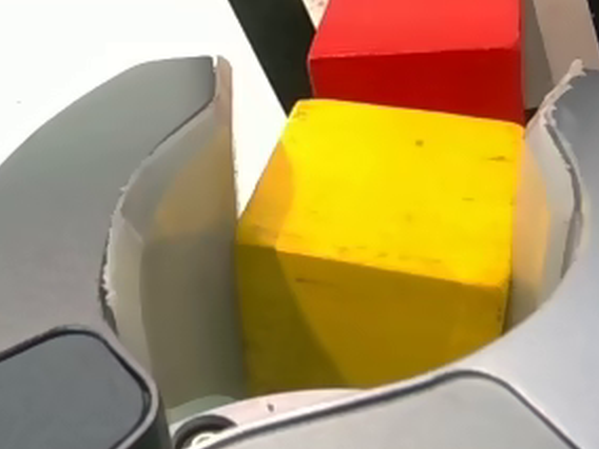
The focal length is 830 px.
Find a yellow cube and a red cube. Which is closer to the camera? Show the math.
Yellow cube: pixel (376, 222), depth ≈ 11.1 cm
Red cube: pixel (422, 32), depth ≈ 16.0 cm
Comparison: 11.1 < 16.0
Closer to the camera: yellow cube
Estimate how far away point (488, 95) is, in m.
0.156
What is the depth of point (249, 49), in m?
0.213
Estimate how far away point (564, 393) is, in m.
0.061
